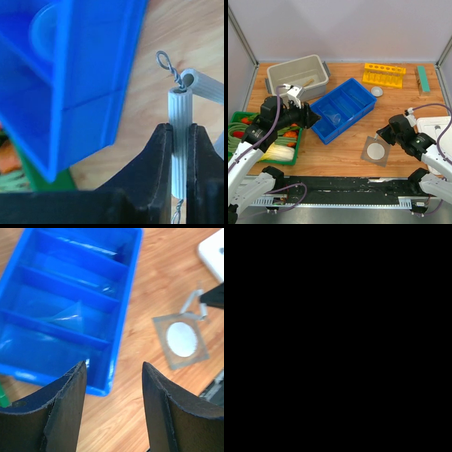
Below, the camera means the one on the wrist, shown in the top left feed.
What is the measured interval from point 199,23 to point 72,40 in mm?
99

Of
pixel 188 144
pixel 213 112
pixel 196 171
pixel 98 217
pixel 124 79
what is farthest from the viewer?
pixel 124 79

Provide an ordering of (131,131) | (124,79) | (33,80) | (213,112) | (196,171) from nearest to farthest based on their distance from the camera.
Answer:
(196,171), (213,112), (124,79), (131,131), (33,80)

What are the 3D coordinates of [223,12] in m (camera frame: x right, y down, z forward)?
(0.083, -0.075, 0.227)

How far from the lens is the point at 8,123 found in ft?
1.292

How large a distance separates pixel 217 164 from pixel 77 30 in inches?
7.17

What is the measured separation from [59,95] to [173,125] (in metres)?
0.158

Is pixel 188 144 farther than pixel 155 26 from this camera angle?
No

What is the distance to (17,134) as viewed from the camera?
38.3 centimetres

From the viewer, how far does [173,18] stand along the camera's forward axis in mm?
266

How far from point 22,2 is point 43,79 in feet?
0.337

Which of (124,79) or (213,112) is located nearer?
(213,112)

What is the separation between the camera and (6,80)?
451mm

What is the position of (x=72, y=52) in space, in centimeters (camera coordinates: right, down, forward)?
(-2.9, -4.6, 25.7)

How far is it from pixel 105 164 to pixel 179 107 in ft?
1.006

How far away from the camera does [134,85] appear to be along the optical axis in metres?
0.333

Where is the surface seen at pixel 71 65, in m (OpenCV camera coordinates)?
(-0.031, -0.038, 0.267)

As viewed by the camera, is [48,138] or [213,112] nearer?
[213,112]

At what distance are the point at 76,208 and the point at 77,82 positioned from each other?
0.253m

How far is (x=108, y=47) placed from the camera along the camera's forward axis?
0.287 m

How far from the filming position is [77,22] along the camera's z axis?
24.3cm

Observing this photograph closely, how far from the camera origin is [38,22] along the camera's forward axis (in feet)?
1.038

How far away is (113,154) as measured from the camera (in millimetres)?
406
